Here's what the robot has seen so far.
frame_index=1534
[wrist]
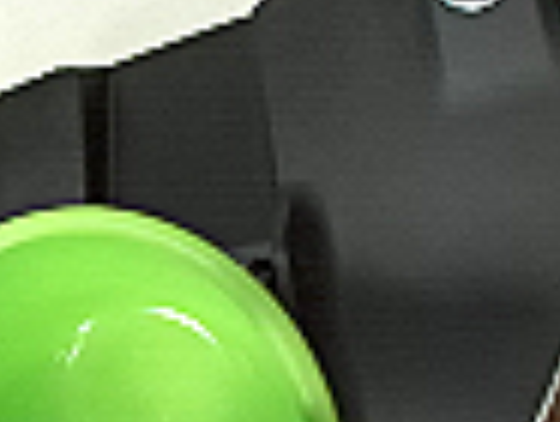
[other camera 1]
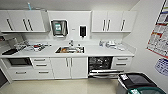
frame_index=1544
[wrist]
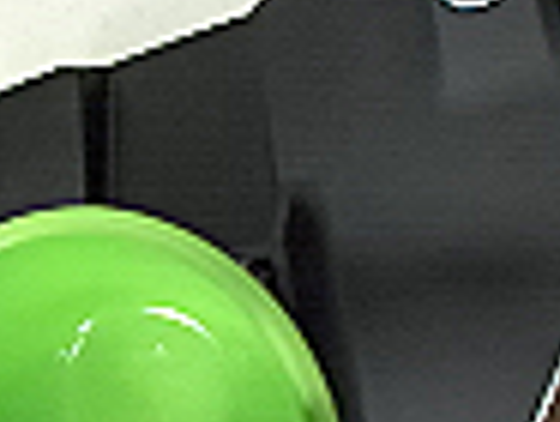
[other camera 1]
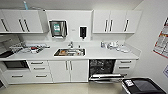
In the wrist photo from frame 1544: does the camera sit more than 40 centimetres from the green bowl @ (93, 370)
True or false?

False.

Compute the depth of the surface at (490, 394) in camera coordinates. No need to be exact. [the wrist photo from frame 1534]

From the lens, the surface at (490, 394) is about 36 centimetres away.

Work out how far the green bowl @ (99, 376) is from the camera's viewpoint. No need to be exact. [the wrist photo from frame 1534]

The range from the camera to the green bowl @ (99, 376) is 17 centimetres.

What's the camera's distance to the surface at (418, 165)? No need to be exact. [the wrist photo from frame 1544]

Measured from the camera, the surface at (418, 165) is 41 centimetres away.

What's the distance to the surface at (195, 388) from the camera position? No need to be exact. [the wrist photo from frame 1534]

Along the camera's viewing axis, the surface at (195, 388) is 16 centimetres out.

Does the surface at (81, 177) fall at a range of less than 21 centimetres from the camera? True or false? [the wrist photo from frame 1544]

False.

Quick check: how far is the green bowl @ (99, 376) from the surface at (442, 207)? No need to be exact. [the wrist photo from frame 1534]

The green bowl @ (99, 376) and the surface at (442, 207) are 29 centimetres apart.

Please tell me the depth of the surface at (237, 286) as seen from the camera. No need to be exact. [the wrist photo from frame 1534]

The surface at (237, 286) lies at roughly 14 centimetres from the camera.

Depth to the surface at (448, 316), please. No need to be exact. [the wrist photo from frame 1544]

The distance between the lens and the surface at (448, 316) is 38 centimetres.

